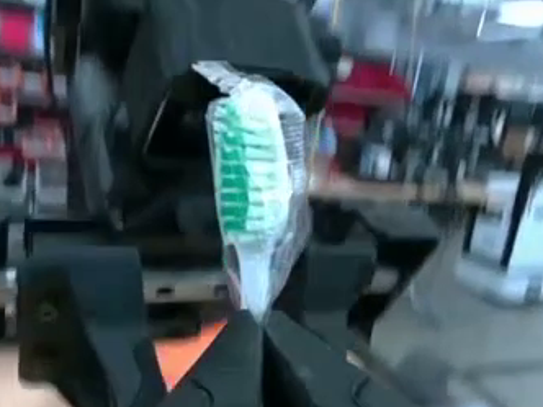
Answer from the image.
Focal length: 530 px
> The spot at pixel <471, 263> and the spot at pixel <527, 67>: distance, in inches?
86.4 in
> The spot at pixel <102, 298> and the spot at pixel <471, 263>: which of them is farther from the lens?
the spot at pixel <471, 263>
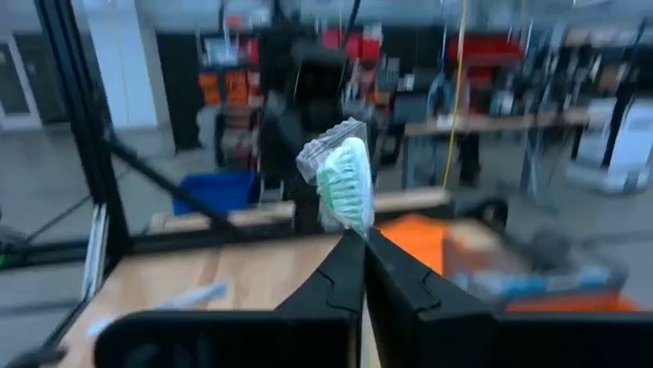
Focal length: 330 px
> The spot at pixel <250, 55> and the spot at pixel <614, 184>: distance, in inches?
134.5 in
> The spot at pixel <481, 63> and the spot at pixel <614, 184>: which of them is farther from the lens?
the spot at pixel <481, 63>
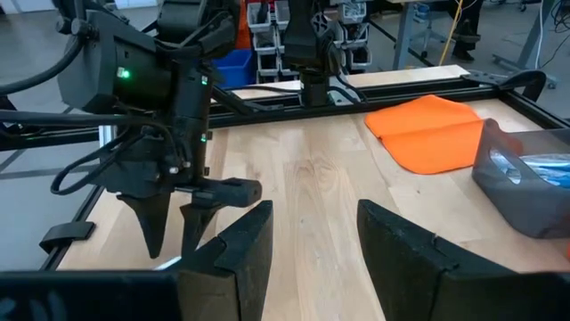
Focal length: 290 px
> The spot at pixel <289, 122> and the spot at pixel <481, 210>: distance, in inches?
13.4 in
> The spot at pixel <289, 122> and the spot at pixel <459, 155>: which of them is farther from the lens?
the spot at pixel <289, 122>
